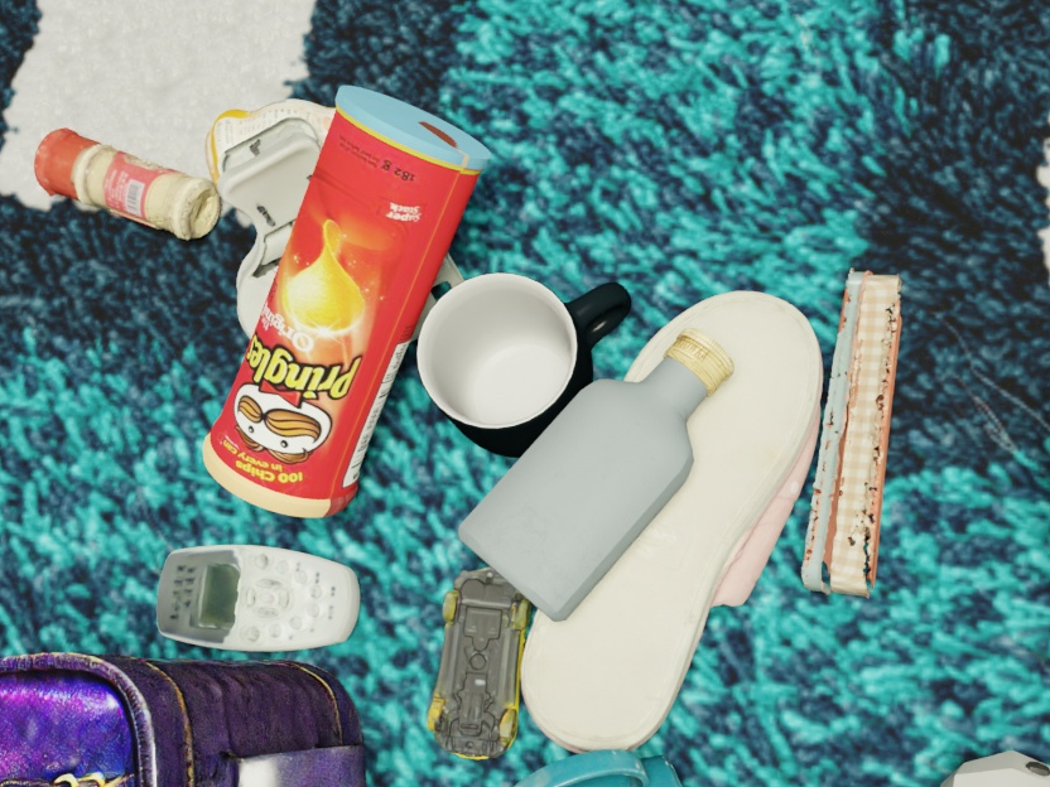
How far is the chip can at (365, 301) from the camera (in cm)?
61.5
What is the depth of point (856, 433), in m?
0.616
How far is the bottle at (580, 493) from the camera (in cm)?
59.5
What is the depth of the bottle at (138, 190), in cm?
71.4
